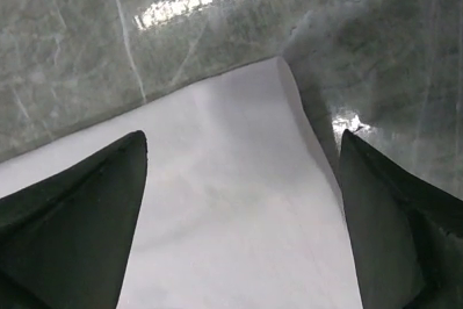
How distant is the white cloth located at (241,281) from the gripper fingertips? 0.095 meters
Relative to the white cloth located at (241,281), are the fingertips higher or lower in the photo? higher
